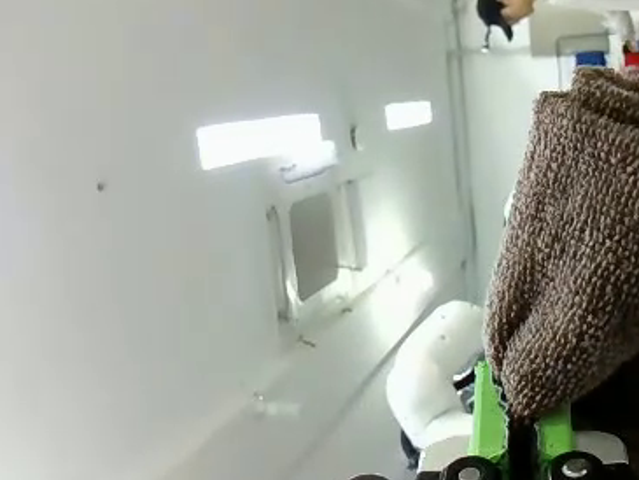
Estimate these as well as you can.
distance camera to the point at <559, 367> (feet) ... 0.4
dist the point at <510, 275> to the point at <265, 295> (feet) ... 9.2
the point at <559, 367> distance from the point at <342, 472> (feet) ... 11.7
depth reading for the point at <265, 295> (feet) ... 9.5
farthest of the point at <510, 275> and the point at <216, 49> ... point at <216, 49>
